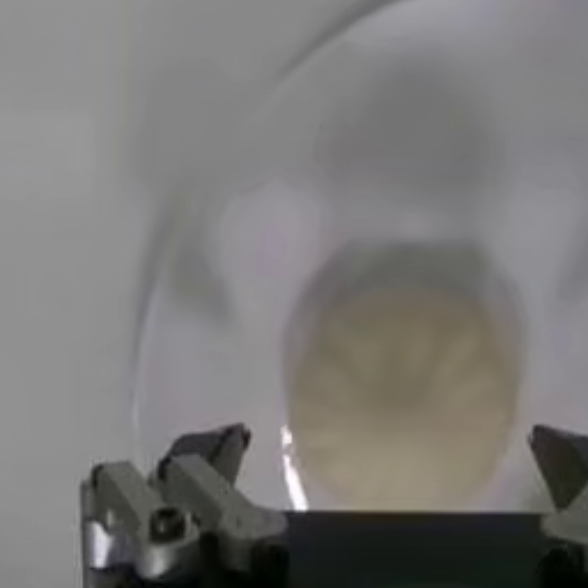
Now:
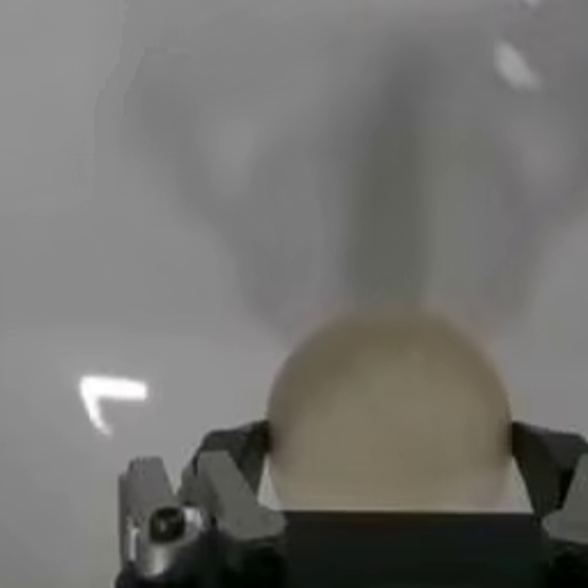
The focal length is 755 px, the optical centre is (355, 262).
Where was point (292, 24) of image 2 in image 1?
out of view
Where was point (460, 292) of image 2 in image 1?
out of view
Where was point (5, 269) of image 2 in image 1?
[294, 427]
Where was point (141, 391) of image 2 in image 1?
hidden
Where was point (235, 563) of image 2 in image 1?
on the gripper
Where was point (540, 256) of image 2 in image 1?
out of view
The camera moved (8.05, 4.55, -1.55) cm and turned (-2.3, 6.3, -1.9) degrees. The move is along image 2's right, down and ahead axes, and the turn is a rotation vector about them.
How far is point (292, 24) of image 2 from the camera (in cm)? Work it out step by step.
Match in image 1: out of view, so can't triangulate
Depth ≈ 29.6 cm
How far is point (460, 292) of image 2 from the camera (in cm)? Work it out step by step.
Match in image 1: out of view, so can't triangulate
Depth ≈ 31.5 cm
